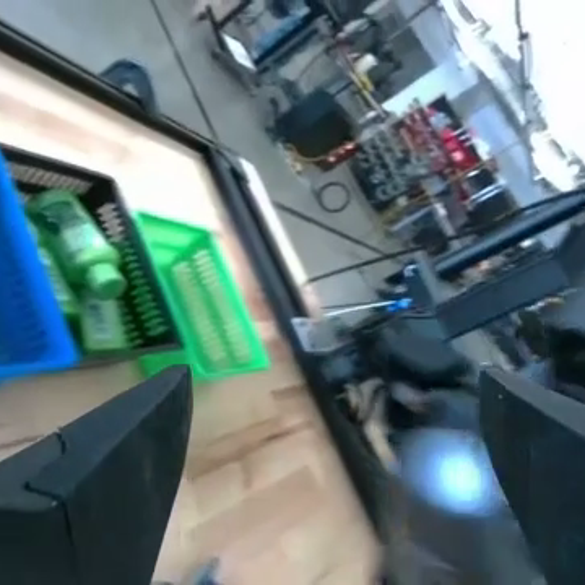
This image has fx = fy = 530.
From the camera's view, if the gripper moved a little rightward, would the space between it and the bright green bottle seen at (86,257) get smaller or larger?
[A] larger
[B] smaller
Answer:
A
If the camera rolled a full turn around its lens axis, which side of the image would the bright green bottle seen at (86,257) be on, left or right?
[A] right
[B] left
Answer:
B
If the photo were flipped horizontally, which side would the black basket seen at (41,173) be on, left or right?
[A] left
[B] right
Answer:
B
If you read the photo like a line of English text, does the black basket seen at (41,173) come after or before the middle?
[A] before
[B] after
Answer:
A
